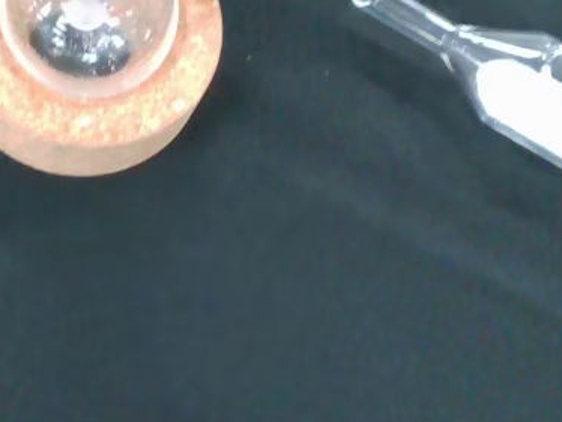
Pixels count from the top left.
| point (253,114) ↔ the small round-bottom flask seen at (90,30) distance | 2.7 inches |
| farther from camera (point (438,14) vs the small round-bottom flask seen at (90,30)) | point (438,14) |
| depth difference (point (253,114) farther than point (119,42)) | 1.8 inches |
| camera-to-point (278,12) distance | 12.2 inches |
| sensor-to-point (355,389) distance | 11.2 inches |
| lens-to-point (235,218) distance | 11.3 inches |
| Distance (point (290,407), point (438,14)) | 5.9 inches |
